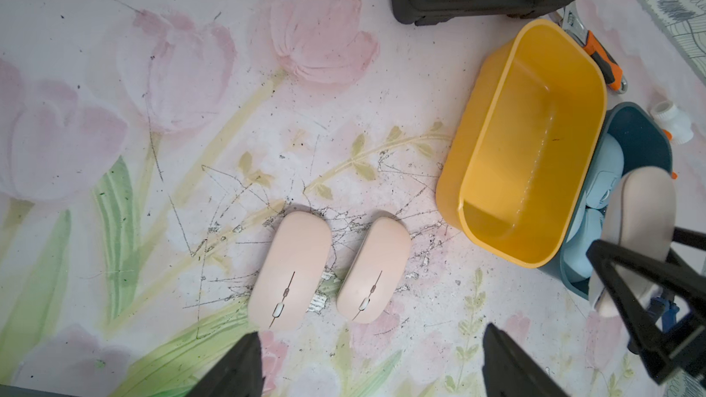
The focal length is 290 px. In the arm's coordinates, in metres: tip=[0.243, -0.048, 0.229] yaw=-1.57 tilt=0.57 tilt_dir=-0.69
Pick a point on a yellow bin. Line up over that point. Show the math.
Yellow bin: pixel (510, 182)
Spot straight below the gripper: (297, 234)
Error right in the picture ≈ 0.281 m
Error up in the picture ≈ 0.042 m
Picture right, in the arm's axes = (cos(yaw), sin(yaw)) = (cos(-1.57), sin(-1.57)) = (0.001, -1.000)
Picture up, in the arm's axes = (-sin(yaw), cos(yaw)) = (1.000, 0.001)
Move = error right * picture right + error up * picture up = 0.281 * (0.001, -1.000) + 0.042 * (1.000, 0.001) = (0.042, -0.281) m
Goal = tip + move = (0.243, -0.048) + (0.042, -0.281) = (0.285, -0.329) m
Distance to move = sqrt(0.042^2 + (-0.281)^2) = 0.284 m
Lined up before moving (within 0.02 m)? 0.284 >= 0.02, so no
